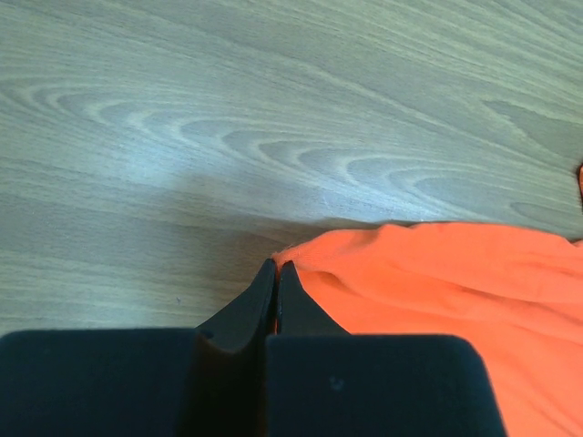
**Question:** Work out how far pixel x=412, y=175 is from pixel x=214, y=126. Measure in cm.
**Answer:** 14.7 cm

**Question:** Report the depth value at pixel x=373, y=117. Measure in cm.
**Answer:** 25.3 cm

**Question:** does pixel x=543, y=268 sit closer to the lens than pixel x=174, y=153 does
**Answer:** No

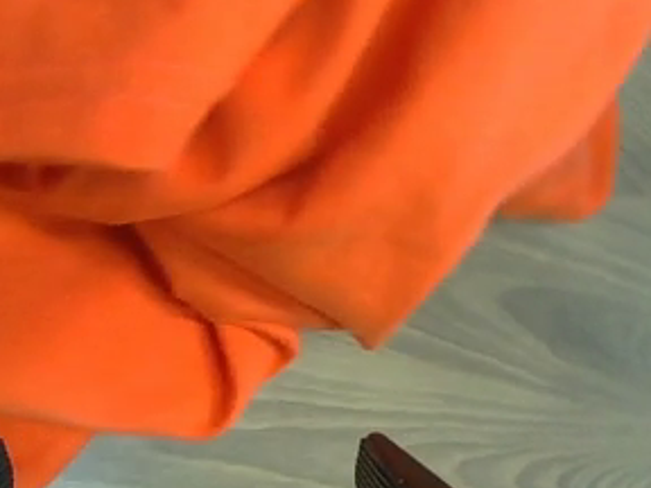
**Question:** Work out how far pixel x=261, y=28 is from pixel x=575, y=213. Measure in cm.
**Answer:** 21.4 cm

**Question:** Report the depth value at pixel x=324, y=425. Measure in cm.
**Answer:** 27.0 cm

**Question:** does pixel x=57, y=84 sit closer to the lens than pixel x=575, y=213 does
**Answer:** Yes

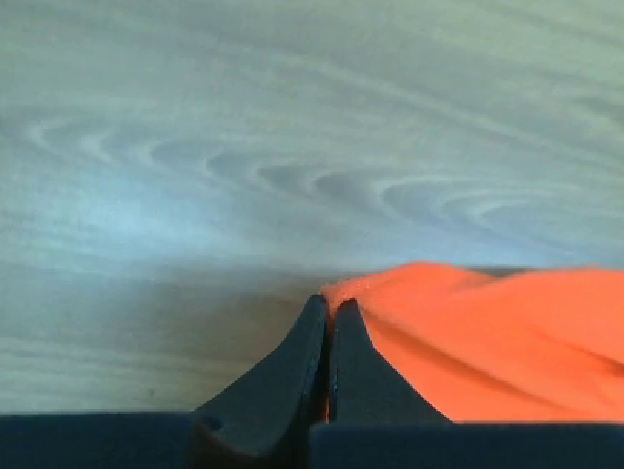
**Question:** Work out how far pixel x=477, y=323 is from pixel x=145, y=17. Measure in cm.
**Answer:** 21.5 cm

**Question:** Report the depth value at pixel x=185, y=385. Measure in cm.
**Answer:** 27.5 cm

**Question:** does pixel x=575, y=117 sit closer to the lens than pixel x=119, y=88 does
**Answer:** No

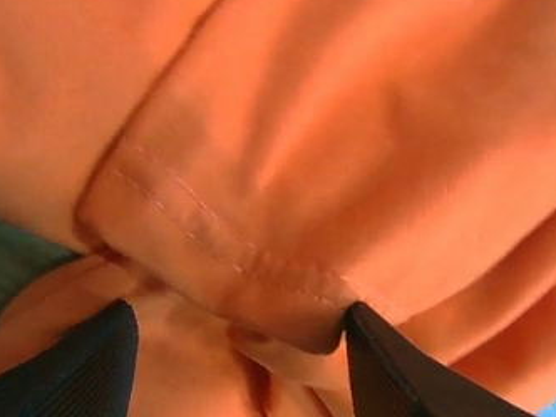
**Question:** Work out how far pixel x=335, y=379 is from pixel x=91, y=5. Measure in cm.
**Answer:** 10.0 cm

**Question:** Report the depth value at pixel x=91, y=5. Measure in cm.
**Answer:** 10.8 cm

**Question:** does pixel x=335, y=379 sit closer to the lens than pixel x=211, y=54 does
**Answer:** No

